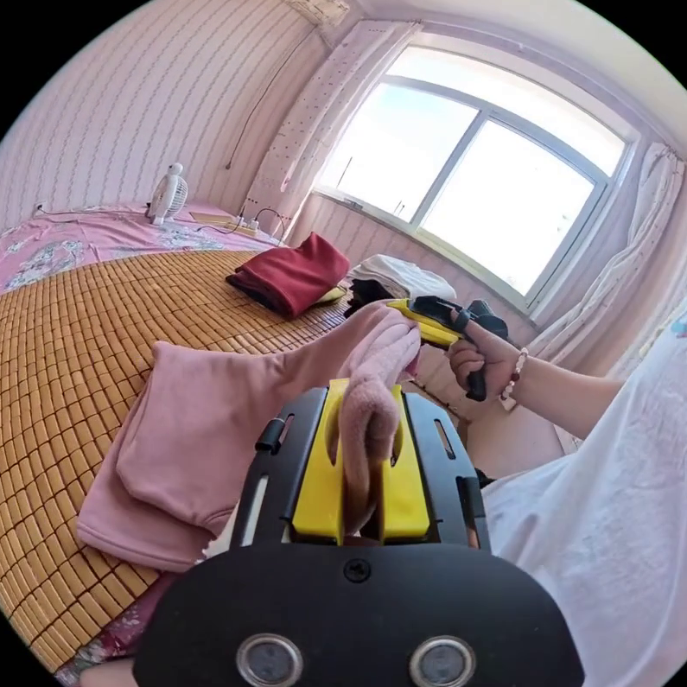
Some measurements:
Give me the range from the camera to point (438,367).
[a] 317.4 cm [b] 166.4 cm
[b] 166.4 cm
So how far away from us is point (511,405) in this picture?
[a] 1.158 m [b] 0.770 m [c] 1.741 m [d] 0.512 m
[a] 1.158 m
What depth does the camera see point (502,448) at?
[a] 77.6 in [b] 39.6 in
[b] 39.6 in
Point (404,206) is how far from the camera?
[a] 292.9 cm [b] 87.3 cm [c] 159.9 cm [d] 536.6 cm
[c] 159.9 cm
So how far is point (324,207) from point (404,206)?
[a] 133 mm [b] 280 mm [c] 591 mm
[c] 591 mm
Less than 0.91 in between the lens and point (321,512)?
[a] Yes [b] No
[b] No
